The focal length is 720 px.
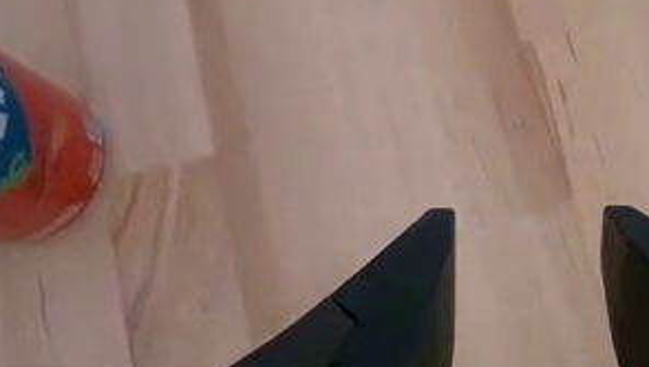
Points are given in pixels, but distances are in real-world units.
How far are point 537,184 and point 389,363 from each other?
0.243 m

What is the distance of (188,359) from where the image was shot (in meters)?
0.299

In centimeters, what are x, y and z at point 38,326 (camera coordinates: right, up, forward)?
(-10.7, -5.4, 31.1)

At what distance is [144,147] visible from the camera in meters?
0.320

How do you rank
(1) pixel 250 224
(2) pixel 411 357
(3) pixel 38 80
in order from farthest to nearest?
(1) pixel 250 224
(3) pixel 38 80
(2) pixel 411 357

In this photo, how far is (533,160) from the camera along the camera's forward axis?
0.965 feet

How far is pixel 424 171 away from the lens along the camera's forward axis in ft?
0.984

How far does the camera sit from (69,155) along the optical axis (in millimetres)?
285

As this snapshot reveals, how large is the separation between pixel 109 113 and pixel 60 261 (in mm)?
62

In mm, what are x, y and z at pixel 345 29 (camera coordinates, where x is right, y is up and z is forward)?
(10, 68, 318)

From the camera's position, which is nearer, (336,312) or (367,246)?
(336,312)

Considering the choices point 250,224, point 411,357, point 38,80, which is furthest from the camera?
point 250,224

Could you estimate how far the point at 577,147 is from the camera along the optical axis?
29.2 cm

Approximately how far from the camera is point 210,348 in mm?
299

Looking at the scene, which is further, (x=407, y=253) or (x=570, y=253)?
(x=570, y=253)

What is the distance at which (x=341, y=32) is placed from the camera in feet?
1.042

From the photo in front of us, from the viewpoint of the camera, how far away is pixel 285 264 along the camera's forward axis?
11.86 inches

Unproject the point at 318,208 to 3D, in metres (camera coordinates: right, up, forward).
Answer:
(-0.001, -0.010, 0.304)

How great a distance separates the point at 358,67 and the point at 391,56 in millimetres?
15

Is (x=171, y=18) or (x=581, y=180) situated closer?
(x=581, y=180)

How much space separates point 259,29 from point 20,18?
104mm

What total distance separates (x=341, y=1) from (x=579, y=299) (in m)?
0.165
